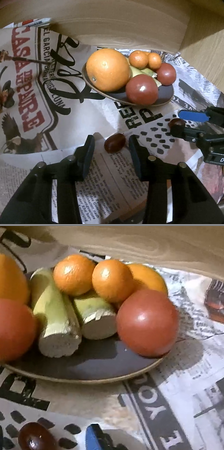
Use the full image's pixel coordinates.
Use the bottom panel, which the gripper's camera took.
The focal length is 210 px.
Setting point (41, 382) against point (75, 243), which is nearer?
point (41, 382)

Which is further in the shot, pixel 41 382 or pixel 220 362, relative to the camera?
pixel 220 362

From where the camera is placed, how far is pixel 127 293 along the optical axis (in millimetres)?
162

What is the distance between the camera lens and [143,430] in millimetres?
132

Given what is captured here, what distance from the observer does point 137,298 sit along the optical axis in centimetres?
15.4

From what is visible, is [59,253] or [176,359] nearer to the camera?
[176,359]

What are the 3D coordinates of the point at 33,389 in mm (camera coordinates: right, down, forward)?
(-57, 38, 144)

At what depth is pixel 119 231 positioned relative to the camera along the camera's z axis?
0.300m

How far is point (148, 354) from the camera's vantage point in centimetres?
15.5

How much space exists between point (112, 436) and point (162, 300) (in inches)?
3.87

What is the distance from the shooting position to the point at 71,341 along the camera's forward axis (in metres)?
0.144

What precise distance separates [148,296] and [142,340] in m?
0.032

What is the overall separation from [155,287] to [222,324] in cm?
14.0

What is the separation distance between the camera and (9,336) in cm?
11.9

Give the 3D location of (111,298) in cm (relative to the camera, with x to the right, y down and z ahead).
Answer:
(0.1, -3.1, 16.3)

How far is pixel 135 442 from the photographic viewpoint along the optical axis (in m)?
0.124

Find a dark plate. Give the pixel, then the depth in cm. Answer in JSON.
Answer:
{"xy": [83, 367], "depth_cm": 15.2}

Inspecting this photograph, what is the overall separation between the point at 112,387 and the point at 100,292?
0.236ft
